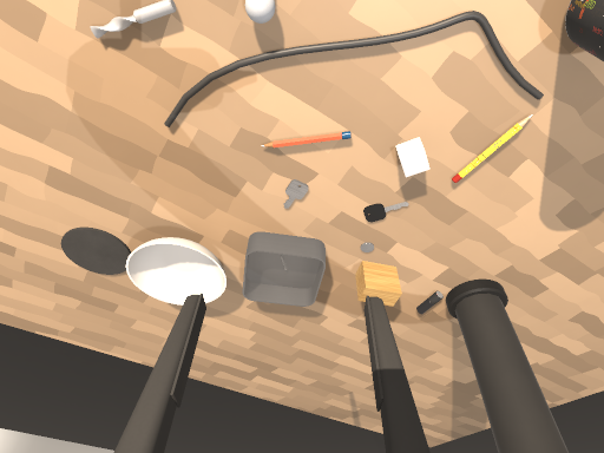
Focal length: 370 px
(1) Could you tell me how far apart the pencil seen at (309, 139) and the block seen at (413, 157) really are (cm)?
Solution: 11.3 centimetres
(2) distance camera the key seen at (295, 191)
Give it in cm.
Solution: 45.4 centimetres
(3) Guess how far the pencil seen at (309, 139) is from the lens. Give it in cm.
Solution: 40.0 centimetres
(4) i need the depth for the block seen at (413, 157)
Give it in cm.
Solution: 38.9 centimetres
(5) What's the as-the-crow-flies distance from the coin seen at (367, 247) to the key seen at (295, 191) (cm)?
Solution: 14.1 centimetres
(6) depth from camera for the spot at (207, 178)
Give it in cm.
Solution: 44.8 centimetres
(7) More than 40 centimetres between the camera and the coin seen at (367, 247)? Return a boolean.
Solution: True
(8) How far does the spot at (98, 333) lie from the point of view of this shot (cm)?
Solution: 70.1 centimetres
